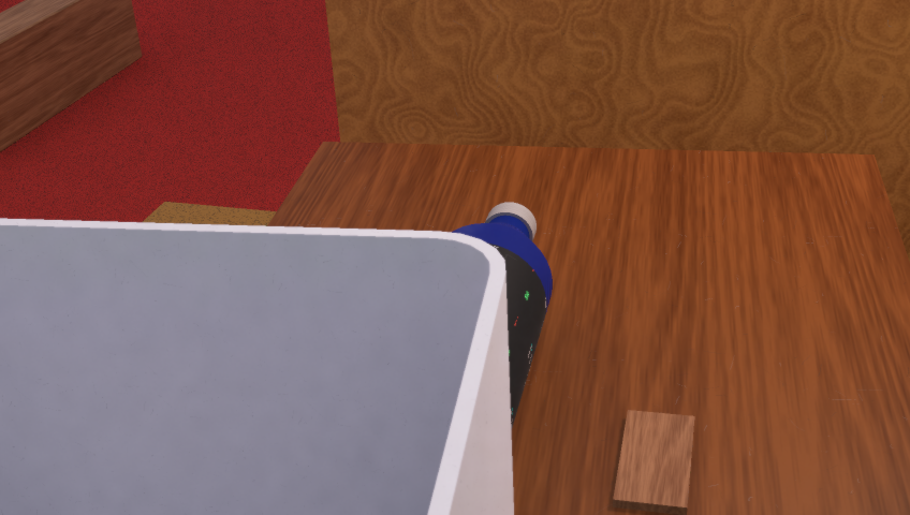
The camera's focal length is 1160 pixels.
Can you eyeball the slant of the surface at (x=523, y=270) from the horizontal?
roughly 45 deg

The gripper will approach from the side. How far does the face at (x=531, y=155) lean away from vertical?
roughly 90 deg

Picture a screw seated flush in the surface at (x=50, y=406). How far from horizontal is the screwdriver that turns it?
roughly 0 deg

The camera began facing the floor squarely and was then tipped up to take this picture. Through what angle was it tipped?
roughly 61 deg

